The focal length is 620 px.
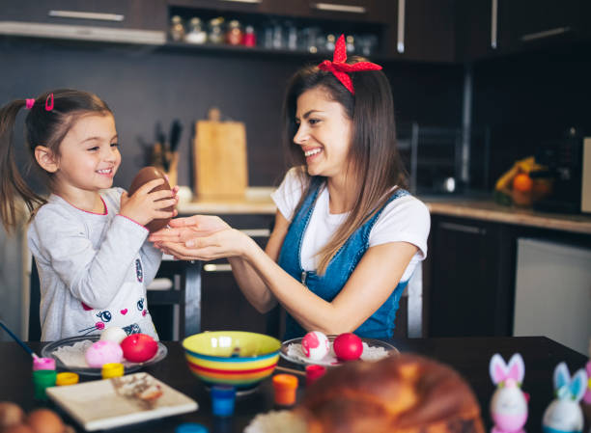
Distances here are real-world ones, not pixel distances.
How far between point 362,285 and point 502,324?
63.1 inches

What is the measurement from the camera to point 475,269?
2.85 meters

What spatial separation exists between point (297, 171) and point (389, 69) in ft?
6.86

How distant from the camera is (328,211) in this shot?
1.66 meters

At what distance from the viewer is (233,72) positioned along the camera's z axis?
342 cm

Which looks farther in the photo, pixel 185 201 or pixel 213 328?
pixel 185 201

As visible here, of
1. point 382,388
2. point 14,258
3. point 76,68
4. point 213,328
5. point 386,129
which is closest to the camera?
point 382,388

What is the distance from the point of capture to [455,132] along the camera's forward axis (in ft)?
11.8

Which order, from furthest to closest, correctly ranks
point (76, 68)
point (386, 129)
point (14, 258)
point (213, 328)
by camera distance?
point (76, 68) → point (14, 258) → point (213, 328) → point (386, 129)

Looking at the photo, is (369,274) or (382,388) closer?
(382,388)

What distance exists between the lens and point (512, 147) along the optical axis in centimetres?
343

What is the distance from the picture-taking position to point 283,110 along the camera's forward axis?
1757 mm

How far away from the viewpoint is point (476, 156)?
3.72 m

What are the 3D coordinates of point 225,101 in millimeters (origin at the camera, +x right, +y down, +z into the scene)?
(-387, -635, 3418)

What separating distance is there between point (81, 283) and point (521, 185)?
2.16 metres

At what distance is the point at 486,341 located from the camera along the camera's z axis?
46.8 inches

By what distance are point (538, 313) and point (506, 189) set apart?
2.37 feet

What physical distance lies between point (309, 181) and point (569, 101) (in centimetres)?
189

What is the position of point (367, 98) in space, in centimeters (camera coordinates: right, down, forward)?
(18, -29, 153)

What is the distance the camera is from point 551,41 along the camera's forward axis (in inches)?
109

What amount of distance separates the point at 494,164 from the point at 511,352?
8.58 ft

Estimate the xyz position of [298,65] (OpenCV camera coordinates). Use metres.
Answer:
(0.02, -0.85, 3.45)

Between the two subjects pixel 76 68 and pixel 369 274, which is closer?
pixel 369 274
